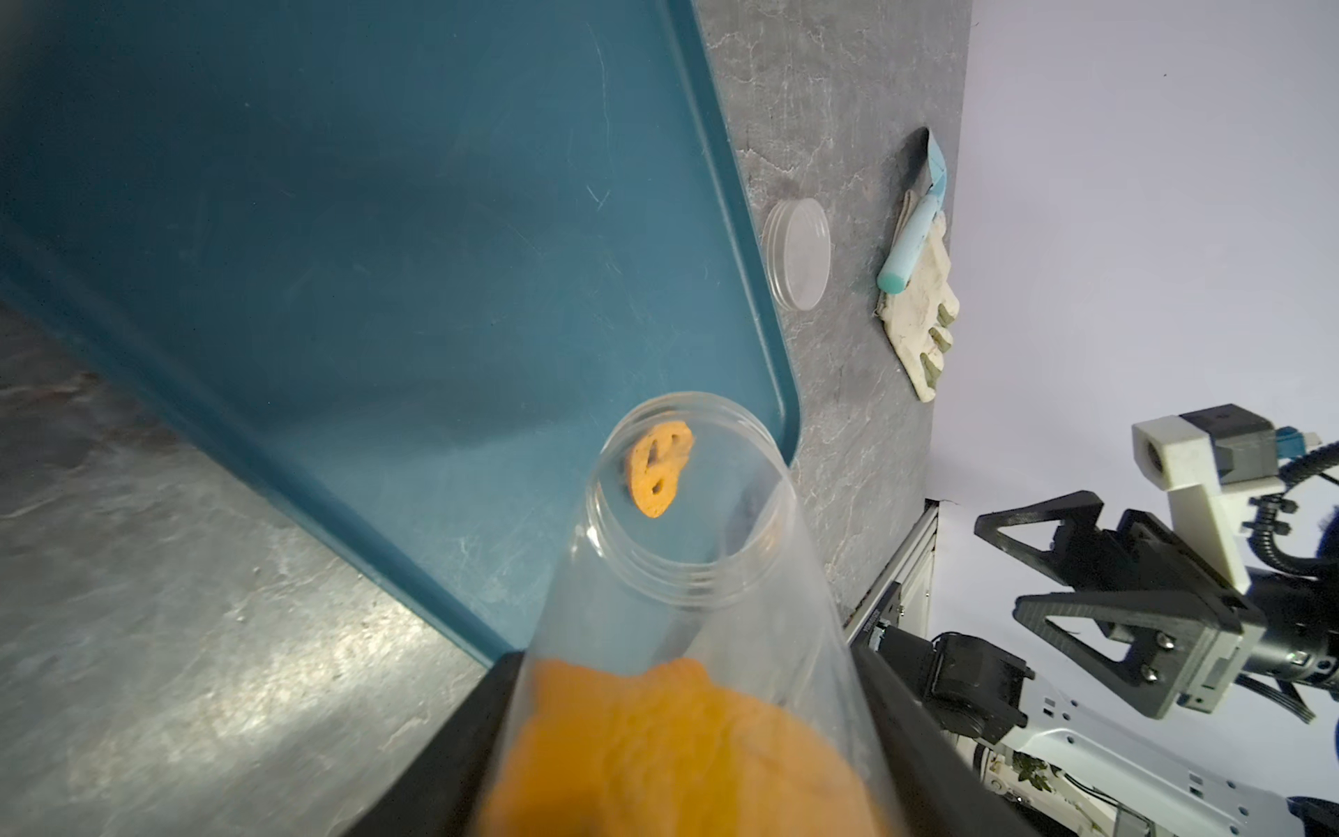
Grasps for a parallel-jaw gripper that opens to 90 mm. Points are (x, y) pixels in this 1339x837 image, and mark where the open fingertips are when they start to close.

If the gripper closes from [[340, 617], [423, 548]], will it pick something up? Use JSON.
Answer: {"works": true}

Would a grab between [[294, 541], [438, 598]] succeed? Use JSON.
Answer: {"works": false, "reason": "too_narrow"}

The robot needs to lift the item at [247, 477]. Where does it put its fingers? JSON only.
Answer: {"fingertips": [[322, 606], [399, 527]]}

